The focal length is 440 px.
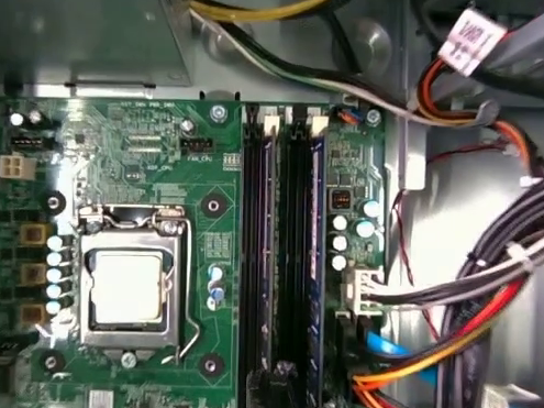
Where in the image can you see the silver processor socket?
(130,286)

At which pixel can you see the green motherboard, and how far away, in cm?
(145, 147), 20.2 cm

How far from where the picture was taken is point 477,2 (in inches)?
8.38

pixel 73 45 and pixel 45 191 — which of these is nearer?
pixel 73 45

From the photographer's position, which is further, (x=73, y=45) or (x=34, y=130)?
(x=34, y=130)

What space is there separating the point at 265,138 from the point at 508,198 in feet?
0.43

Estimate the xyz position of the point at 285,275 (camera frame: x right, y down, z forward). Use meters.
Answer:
(0.006, 0.033, 0.201)

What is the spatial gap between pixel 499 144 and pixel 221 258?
0.15 metres

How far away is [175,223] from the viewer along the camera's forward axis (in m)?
0.20

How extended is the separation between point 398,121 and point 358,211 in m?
0.05

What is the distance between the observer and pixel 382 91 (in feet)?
0.67

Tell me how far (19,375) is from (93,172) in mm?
103

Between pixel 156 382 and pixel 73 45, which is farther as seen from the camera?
pixel 156 382

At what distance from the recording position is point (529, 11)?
22.0cm

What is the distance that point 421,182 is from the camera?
8.55 inches

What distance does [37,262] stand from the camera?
0.635ft

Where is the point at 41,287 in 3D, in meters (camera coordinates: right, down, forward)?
(-0.107, 0.039, 0.194)

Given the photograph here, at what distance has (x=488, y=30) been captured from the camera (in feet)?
0.43

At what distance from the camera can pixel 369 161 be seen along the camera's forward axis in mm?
210
